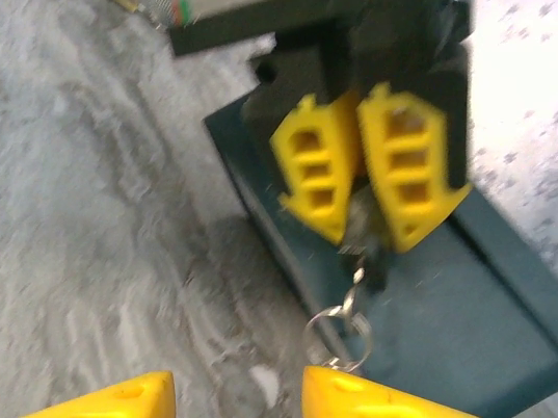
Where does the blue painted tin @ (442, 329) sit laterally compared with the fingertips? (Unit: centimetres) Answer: right by 7.2 cm
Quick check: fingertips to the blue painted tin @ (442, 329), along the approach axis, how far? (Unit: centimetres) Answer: 4.5 cm
